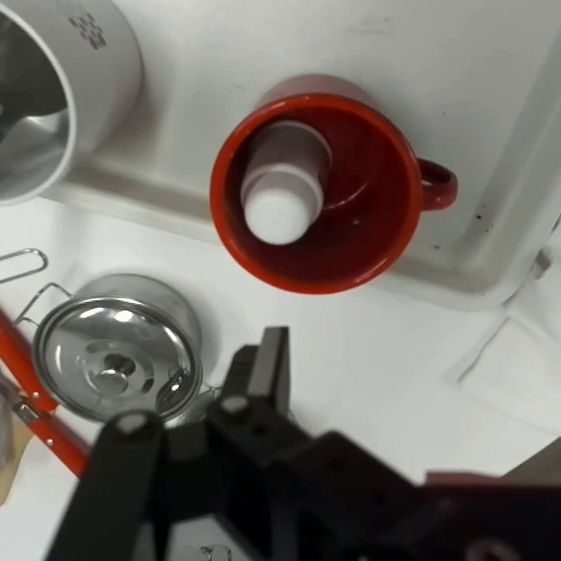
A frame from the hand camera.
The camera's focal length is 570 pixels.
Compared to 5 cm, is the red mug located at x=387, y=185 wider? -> Yes
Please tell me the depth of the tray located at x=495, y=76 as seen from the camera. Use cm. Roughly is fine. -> Estimated at 30 cm.
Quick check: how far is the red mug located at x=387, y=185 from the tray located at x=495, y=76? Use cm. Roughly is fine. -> I get 8 cm.
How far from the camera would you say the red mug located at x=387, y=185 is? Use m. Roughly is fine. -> Somewhere near 0.28 m.
